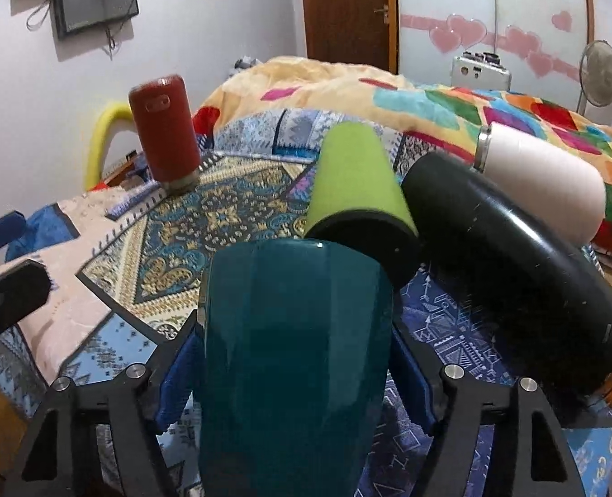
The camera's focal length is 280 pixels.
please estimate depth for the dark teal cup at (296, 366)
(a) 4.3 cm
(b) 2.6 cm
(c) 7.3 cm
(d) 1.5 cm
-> c
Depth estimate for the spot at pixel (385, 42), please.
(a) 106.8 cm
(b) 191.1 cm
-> b
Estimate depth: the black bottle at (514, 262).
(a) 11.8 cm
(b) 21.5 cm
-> a
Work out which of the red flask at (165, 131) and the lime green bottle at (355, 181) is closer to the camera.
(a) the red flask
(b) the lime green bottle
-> b
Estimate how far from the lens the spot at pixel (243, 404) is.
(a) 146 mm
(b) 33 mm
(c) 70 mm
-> c
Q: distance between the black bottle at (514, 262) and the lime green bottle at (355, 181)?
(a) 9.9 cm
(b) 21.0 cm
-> a
